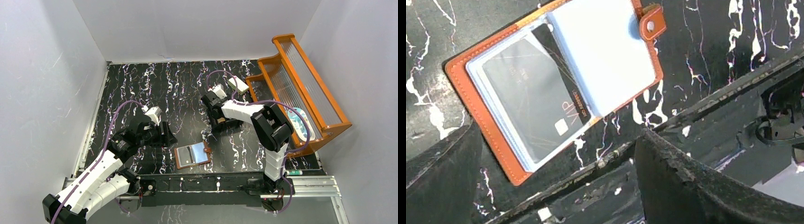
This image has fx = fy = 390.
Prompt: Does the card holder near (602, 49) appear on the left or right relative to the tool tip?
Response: right

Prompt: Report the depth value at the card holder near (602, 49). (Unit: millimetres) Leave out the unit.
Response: 298

